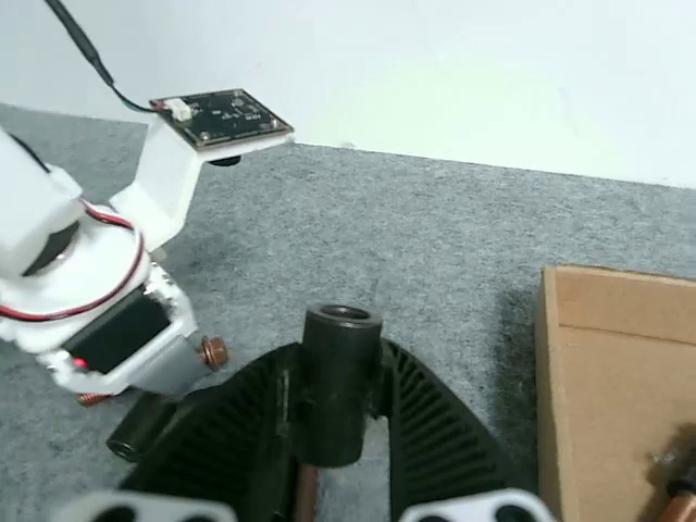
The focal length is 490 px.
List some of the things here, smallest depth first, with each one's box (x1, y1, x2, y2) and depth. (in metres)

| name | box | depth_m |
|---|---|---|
| copper bolt | [77, 394, 111, 407] | 0.235 |
| copper bolt | [199, 336, 228, 372] | 0.247 |
| cardboard box | [536, 266, 696, 522] | 0.260 |

